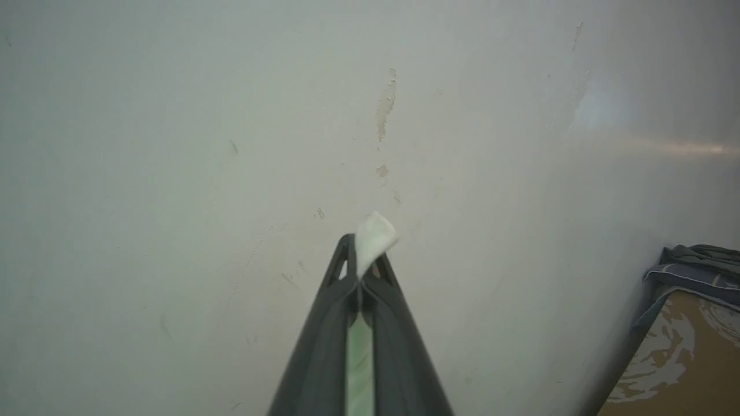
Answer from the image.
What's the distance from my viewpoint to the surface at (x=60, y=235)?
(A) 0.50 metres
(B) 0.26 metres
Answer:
(B)
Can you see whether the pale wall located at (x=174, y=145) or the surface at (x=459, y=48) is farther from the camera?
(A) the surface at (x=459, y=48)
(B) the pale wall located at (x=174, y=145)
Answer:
(A)
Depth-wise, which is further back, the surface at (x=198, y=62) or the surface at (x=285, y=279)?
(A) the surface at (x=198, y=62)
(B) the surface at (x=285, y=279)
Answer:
(B)
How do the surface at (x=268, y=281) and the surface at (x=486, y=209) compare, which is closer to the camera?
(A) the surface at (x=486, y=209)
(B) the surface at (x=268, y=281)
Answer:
(B)
